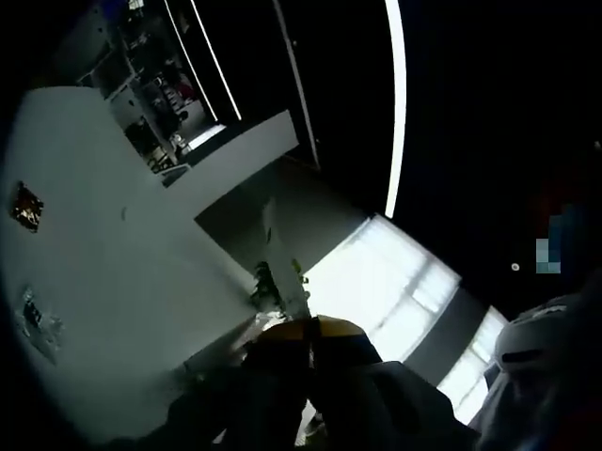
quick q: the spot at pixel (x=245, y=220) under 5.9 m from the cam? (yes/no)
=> yes
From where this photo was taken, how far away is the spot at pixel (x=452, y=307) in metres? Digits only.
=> 2.03
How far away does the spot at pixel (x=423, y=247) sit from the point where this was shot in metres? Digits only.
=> 2.65
